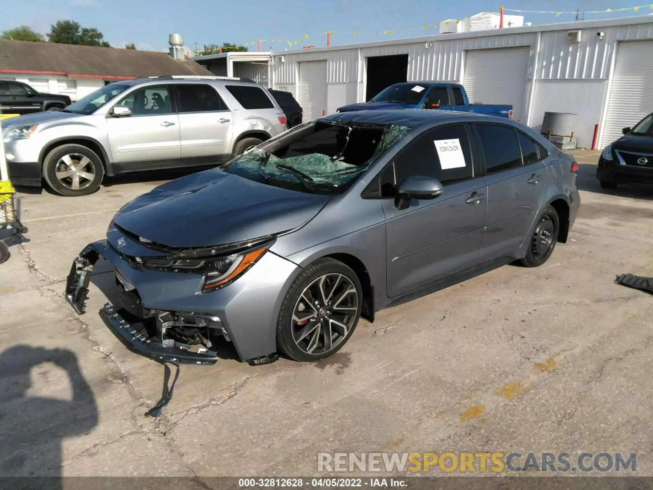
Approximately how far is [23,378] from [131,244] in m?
1.10

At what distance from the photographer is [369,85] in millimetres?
25672

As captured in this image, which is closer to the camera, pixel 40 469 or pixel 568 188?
pixel 40 469

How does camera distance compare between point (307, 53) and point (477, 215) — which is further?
point (307, 53)

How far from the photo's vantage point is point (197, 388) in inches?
135

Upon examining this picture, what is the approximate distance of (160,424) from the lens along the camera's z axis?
306 cm

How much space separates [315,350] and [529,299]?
2.40 meters

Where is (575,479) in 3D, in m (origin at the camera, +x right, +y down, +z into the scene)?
(1.30, 1.22, 2.76)

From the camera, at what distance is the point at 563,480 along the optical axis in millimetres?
2748

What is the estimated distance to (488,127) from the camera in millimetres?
4910

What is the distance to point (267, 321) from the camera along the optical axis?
3.33 metres

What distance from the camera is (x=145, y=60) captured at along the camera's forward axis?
35469 mm

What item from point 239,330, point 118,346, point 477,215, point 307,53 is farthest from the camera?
point 307,53

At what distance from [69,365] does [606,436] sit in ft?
11.3

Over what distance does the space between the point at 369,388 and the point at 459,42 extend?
19400 millimetres

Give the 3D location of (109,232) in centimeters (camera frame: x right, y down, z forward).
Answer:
(-165, -10, 403)

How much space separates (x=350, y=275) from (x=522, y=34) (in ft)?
57.9

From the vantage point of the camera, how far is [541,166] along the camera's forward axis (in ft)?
17.6

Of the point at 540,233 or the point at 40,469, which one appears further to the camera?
the point at 540,233

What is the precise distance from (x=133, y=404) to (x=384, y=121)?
9.61ft

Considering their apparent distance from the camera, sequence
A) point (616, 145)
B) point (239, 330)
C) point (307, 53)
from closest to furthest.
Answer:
point (239, 330)
point (616, 145)
point (307, 53)

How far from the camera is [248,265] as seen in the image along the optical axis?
10.7 feet

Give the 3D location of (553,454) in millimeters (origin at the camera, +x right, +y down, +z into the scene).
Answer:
(1254, 1154, 2926)
